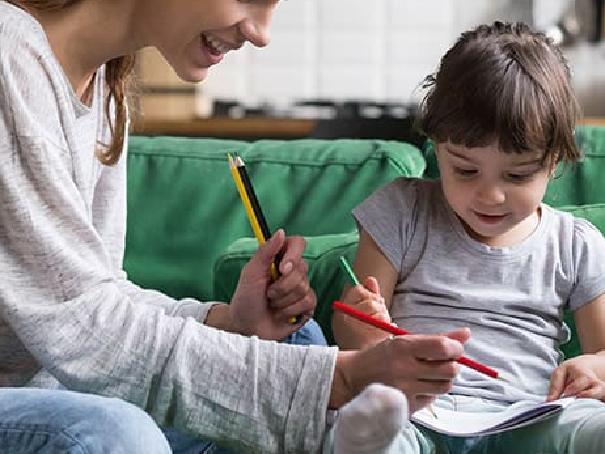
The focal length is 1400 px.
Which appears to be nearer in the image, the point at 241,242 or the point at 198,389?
the point at 198,389

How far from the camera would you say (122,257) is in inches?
72.2

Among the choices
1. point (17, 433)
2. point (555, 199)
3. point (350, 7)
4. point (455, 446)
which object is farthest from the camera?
point (350, 7)

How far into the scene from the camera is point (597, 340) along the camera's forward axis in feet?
5.66

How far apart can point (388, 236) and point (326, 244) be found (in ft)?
0.54

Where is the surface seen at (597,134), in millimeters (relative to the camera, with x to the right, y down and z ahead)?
(434, -137, 2082)

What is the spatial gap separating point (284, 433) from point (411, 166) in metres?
0.80

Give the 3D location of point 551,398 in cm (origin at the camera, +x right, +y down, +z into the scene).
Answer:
(28, 19, 161)

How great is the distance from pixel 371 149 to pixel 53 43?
723 millimetres

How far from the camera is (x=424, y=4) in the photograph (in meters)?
4.66

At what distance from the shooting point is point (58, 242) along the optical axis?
1.36 metres

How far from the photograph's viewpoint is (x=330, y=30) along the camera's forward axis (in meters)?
4.69

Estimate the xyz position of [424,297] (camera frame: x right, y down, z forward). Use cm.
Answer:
(15, 9, 174)

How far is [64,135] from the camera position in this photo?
1455 millimetres

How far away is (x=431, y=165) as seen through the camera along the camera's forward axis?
2.15 meters

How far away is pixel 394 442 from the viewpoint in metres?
1.31

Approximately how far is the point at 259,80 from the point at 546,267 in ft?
9.94

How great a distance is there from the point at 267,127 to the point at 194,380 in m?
2.60

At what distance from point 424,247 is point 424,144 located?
517 mm

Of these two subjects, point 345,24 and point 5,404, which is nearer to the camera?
point 5,404

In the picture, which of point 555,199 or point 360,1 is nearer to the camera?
point 555,199

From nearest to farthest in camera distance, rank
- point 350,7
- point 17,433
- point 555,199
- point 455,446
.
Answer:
point 17,433, point 455,446, point 555,199, point 350,7

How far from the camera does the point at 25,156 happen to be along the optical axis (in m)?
1.36
